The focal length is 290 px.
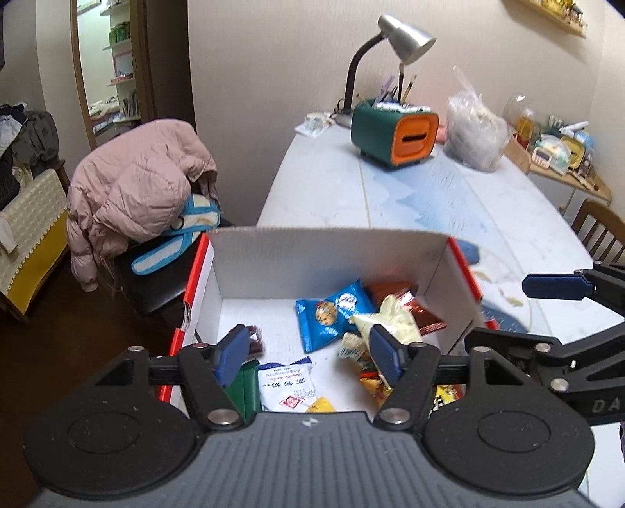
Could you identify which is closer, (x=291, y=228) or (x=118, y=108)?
(x=291, y=228)

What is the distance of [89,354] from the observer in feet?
3.088

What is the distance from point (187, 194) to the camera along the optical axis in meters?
0.833

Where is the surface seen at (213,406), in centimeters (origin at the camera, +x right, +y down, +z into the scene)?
(-2.3, 3.6, 6.3)

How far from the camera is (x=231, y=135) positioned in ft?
3.717

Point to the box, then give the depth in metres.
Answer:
(332,250), 0.322 metres

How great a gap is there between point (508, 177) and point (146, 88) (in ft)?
8.704

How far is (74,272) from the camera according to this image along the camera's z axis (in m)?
0.760

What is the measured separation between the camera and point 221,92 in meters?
1.003

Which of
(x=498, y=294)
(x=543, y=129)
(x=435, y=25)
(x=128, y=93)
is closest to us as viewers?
(x=498, y=294)

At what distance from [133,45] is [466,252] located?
2764 mm

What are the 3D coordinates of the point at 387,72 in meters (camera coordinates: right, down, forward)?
(0.293, -0.707, 0.905)

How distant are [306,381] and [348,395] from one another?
0.047 metres

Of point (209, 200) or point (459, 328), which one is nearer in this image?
point (459, 328)

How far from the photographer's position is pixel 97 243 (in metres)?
0.767

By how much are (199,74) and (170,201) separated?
0.609 meters

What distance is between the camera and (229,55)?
35.15 inches

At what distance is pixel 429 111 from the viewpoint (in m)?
0.604
